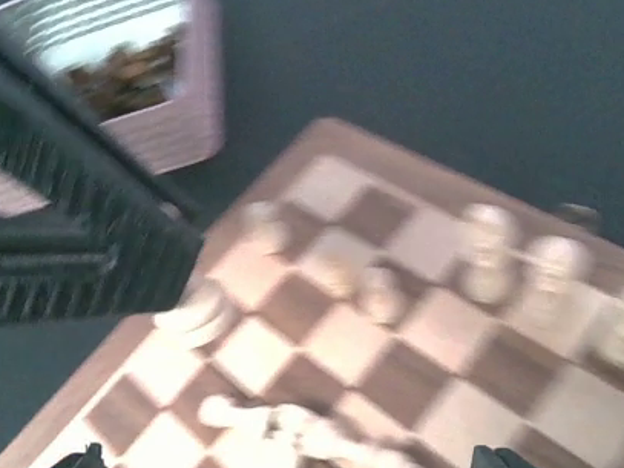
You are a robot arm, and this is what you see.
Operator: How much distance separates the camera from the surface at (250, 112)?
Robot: approximately 39.5 centimeters
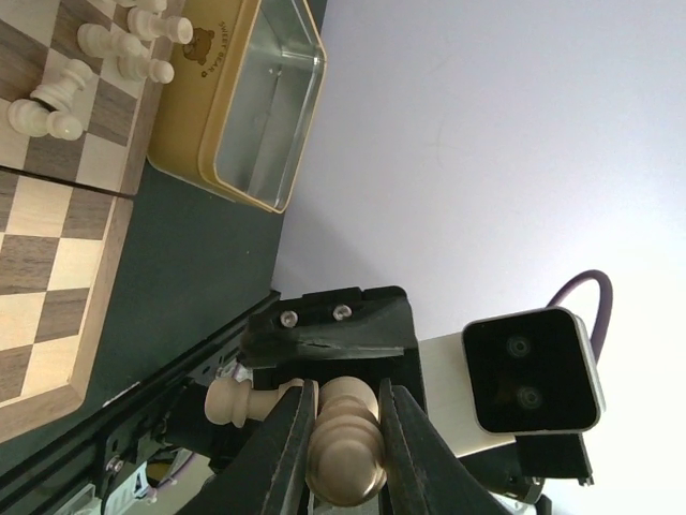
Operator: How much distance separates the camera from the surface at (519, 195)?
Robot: approximately 62.2 centimeters
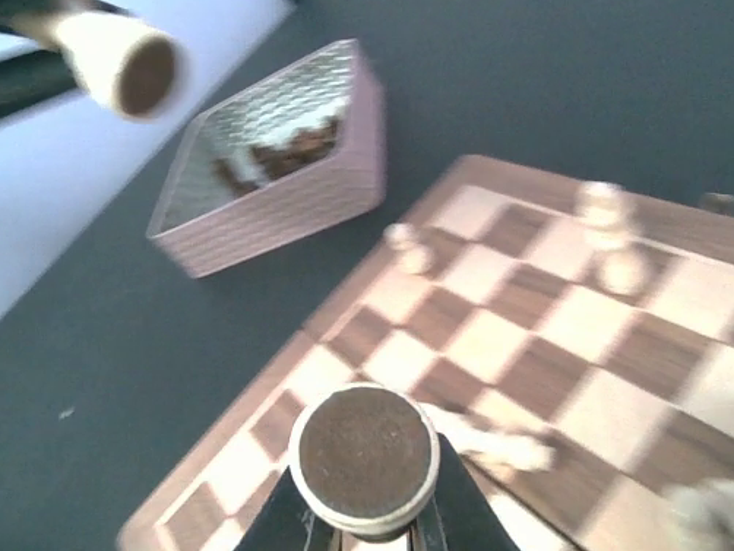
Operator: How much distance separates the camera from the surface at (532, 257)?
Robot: approximately 27.0 centimeters
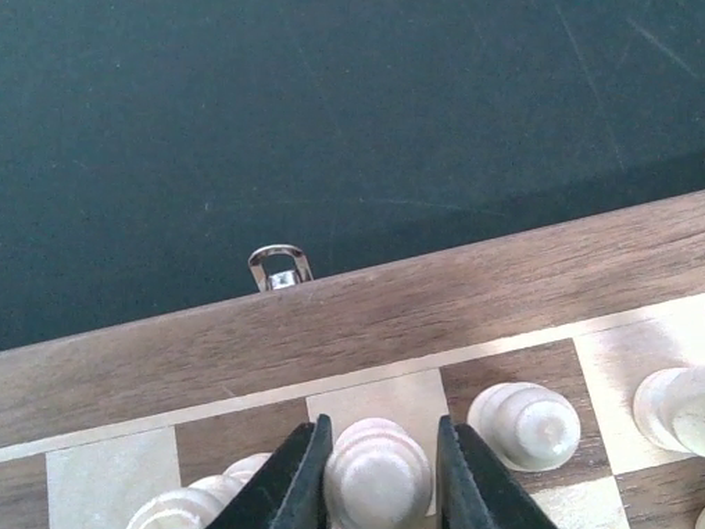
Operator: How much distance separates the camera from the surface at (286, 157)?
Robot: approximately 16.4 centimeters
